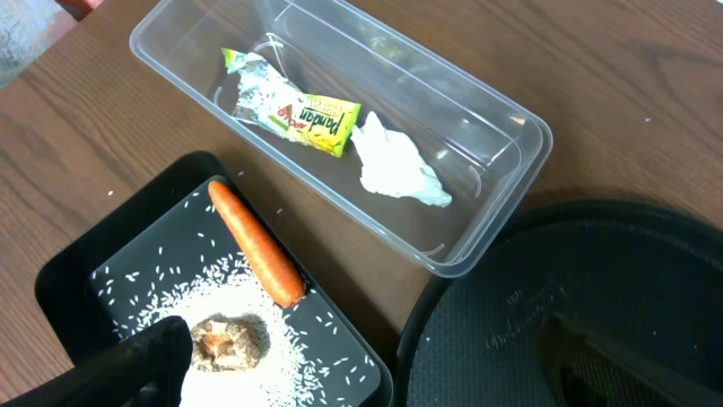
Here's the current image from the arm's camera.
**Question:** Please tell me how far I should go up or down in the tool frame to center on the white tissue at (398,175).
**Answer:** down: 44 mm

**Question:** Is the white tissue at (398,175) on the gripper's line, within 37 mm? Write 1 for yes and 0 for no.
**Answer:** 0

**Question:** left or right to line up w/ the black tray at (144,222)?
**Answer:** left

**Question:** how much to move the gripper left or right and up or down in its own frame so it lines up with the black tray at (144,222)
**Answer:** left: 205 mm; down: 93 mm

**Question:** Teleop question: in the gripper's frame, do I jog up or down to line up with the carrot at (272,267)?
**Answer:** down

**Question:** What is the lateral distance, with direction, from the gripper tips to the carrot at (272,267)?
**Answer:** left: 76 mm

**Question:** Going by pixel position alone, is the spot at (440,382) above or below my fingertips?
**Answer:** below

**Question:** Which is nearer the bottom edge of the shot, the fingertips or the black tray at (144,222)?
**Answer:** the fingertips

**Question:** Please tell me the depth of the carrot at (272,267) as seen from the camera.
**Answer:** 307 mm

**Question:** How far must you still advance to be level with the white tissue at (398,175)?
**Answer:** 219 mm

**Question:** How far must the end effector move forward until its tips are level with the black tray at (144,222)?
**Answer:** 226 mm

